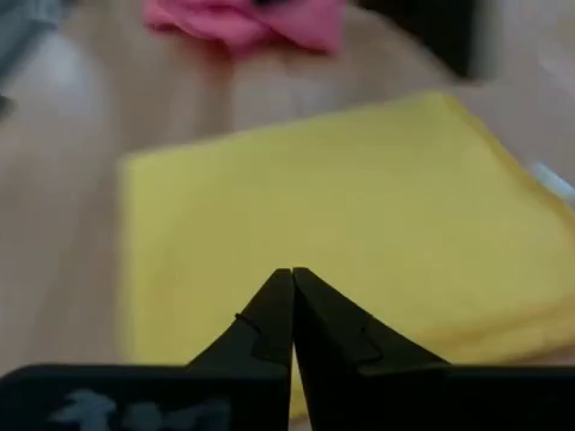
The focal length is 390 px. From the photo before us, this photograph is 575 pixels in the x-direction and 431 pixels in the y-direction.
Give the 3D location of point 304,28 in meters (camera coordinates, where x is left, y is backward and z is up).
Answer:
(-0.013, -0.308, 0.147)

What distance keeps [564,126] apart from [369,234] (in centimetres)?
16.4

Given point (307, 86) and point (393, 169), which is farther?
point (307, 86)

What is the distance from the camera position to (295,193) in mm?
208

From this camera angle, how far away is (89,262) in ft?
0.58

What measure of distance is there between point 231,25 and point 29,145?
0.18 metres

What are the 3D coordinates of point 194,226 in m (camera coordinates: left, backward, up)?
(0.047, -0.192, -0.006)

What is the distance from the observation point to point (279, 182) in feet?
0.70

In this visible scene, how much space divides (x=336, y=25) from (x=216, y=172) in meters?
0.18

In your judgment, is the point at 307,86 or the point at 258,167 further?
the point at 307,86

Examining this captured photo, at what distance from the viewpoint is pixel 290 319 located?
7.4 cm

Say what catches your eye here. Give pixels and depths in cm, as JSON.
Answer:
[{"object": "cloth", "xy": [296, 213], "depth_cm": 19.9}]

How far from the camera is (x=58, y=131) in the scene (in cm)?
23.9

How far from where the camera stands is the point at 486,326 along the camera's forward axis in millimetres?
164

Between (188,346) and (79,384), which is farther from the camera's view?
(188,346)

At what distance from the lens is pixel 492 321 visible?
0.17 m

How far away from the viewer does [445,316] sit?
16.6cm

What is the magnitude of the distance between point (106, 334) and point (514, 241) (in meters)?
0.19
